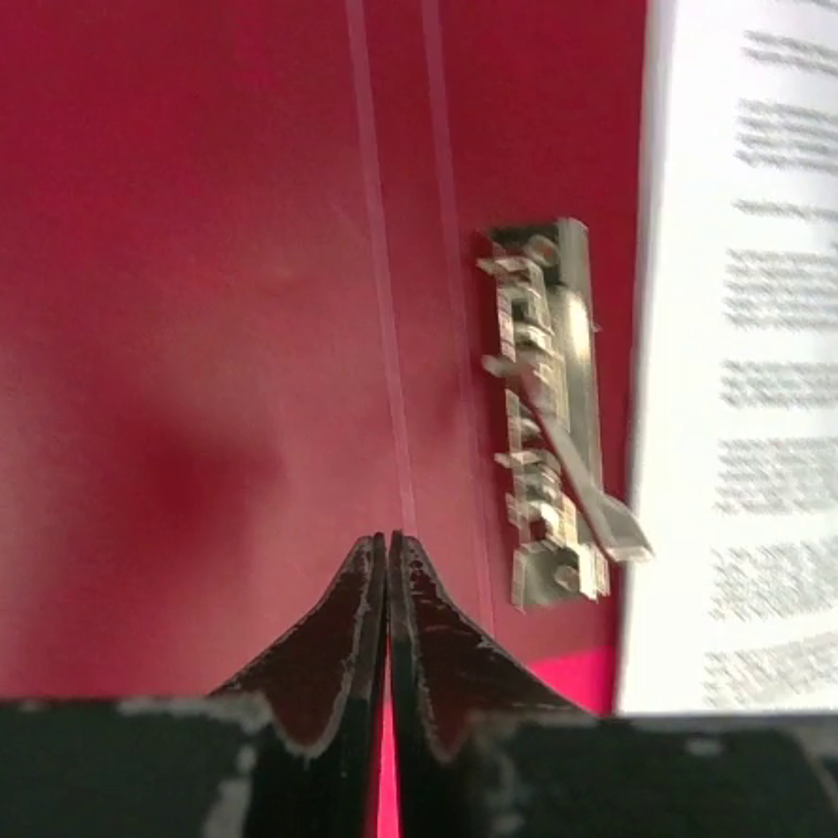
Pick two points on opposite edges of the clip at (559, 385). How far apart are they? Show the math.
Physical size ≈ 9.9 cm
Edge pixels: (540, 226), (584, 595)
Size in the image = √((584 - 540)² + (595 - 226)²) = 372 px
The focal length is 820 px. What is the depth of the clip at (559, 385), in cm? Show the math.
Distance = focal length · physical size / size in the image = 820 · 9.9 / 372 = 21.8 cm
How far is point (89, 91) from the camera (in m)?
0.17
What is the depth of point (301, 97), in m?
0.18
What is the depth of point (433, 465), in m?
0.21
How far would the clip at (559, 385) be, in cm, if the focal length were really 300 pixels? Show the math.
Distance = focal length · physical size / size in the image = 300 · 9.9 / 372 = 8.0 cm
